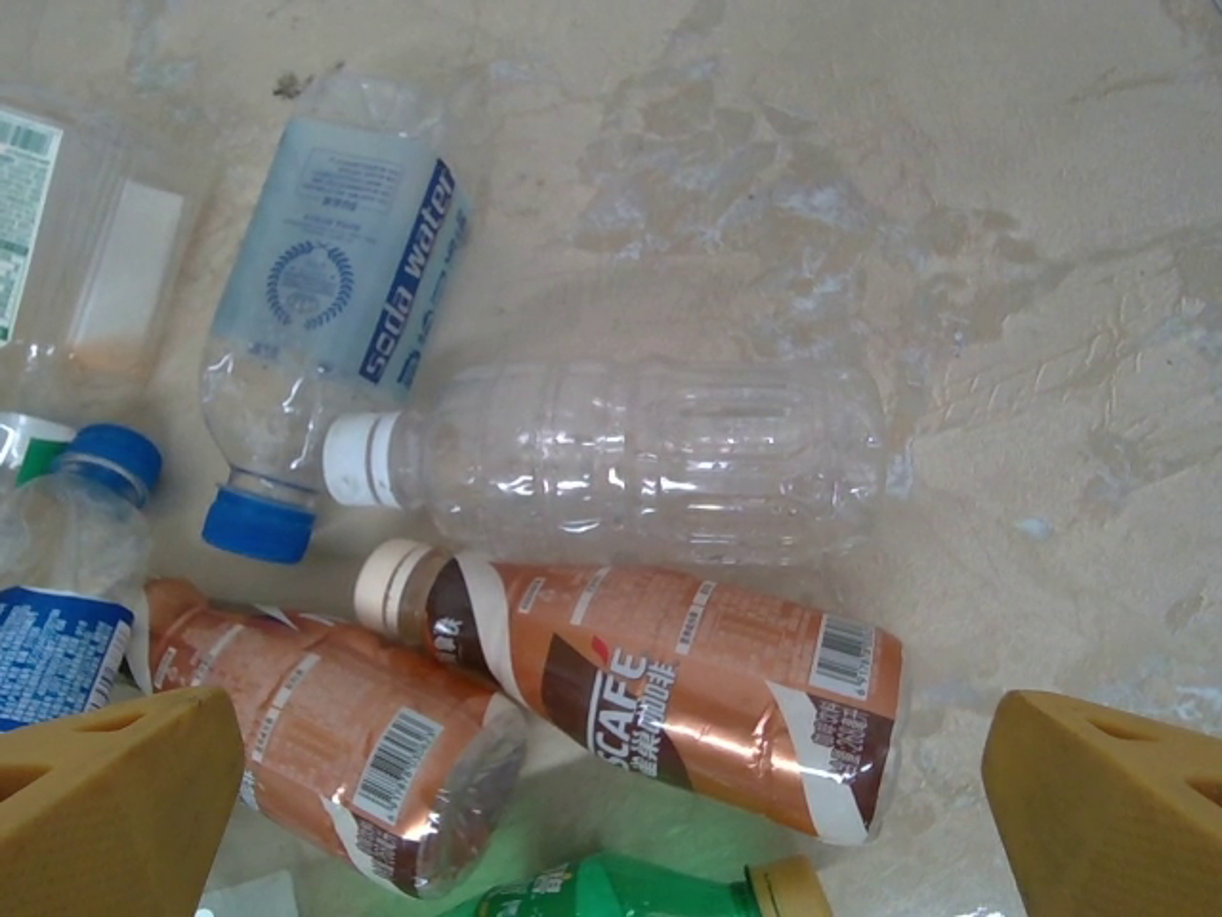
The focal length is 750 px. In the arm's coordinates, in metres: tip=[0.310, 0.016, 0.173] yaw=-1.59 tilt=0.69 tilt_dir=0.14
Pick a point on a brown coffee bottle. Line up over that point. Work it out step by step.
Brown coffee bottle: pixel (669, 698)
Going straight down, the gripper lands at: (666, 667)
Offset right in the image: about 0.000 m
Offset up in the image: about -0.008 m
Image right, in the arm's axes = (cos(yaw), sin(yaw)) = (cos(-1.59), sin(-1.59)) = (-0.019, -1.000)
Image up, in the arm's axes = (-sin(yaw), cos(yaw)) = (1.000, -0.019)
Move = offset right * image right + offset up * image up = 0.000 * (-0.019, -1.000) + (-0.008) * (1.000, -0.019) = (-0.008, 0.000) m
Goal = tip + move = (0.310, 0.016) + (-0.008, 0.000) = (0.302, 0.016) m
Length of the move = sqrt((-0.008)^2 + 0.000^2) = 0.008 m
Lined up already (within 0.02 m)? 0.008 < 0.02, so yes
